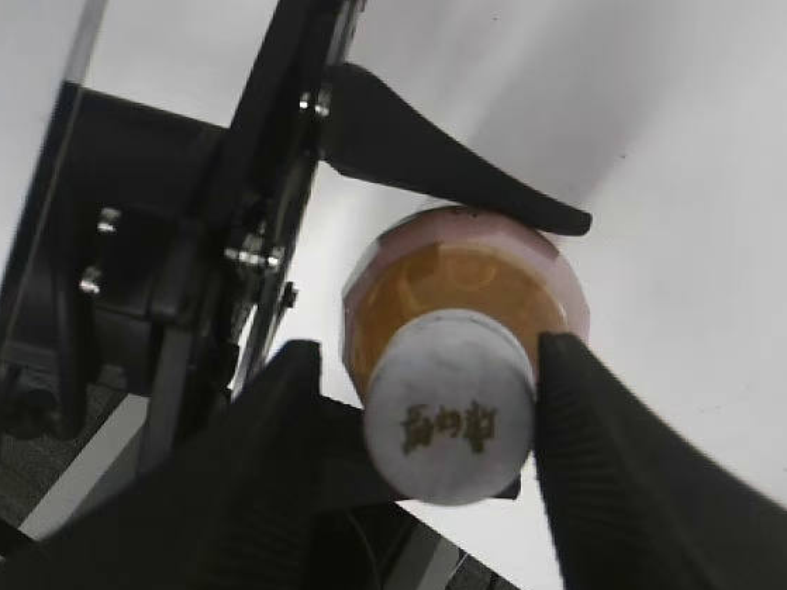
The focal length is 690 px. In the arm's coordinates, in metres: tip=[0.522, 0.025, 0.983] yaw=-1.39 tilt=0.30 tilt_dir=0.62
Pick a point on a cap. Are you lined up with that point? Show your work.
Cap: at (448, 421)
Where the gripper would land: (430, 388)
Offset right in the picture ≈ 0.003 m
Offset up in the picture ≈ -0.004 m
Picture right, in the arm's axes = (cos(yaw), sin(yaw)) = (cos(-1.39), sin(-1.39)) = (0.180, -0.984)
Picture up, in the arm's axes = (-sin(yaw), cos(yaw)) = (0.984, 0.180)
Move = offset right × picture right + offset up × picture up = 0.003 × (0.180, -0.984) + (-0.004) × (0.984, 0.180) = (-0.003, -0.004) m
New position = tip + move = (0.522, 0.025) + (-0.003, -0.004) = (0.519, 0.021) m
Length of the move = √((-0.003)² + (-0.004)²) = 0.005 m
Lined up (within 0.02 m)? 0.005 < 0.02, so yes
